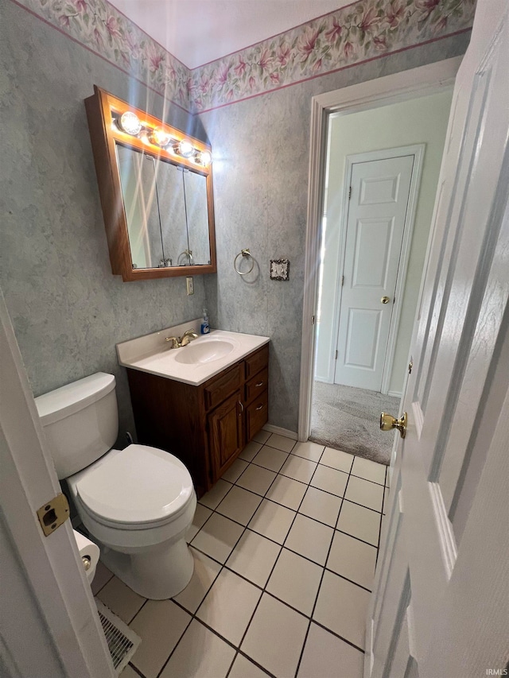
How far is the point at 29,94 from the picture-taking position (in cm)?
106

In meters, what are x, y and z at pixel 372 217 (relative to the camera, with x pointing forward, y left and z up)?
(2.33, -1.02, 1.05)

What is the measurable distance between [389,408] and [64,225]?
2660mm

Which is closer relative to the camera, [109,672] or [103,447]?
[109,672]

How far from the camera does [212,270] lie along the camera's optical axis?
1934mm

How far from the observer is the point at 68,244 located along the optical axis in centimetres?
125

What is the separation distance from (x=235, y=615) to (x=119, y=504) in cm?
66

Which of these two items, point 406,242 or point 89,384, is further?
point 406,242

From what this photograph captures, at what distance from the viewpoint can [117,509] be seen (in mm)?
1007

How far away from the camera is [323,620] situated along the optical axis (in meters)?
1.08

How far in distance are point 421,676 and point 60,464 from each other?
132 cm

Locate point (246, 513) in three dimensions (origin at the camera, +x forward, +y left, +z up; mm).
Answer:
(1502, 42, -973)

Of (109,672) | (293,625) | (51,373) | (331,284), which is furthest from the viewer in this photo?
(331,284)

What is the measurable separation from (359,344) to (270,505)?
1.72 meters

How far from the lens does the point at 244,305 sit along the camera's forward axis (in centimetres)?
196

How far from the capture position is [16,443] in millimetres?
395

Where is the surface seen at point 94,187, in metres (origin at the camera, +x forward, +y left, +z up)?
(1.31, 0.77, 0.73)

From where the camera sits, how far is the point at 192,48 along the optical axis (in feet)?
5.00

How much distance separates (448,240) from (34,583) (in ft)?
3.25

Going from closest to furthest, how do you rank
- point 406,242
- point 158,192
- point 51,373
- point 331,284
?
point 51,373 → point 158,192 → point 406,242 → point 331,284

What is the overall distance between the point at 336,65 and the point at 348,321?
184 centimetres

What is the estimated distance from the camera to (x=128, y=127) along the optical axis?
1.28 meters

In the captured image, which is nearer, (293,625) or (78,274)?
(293,625)
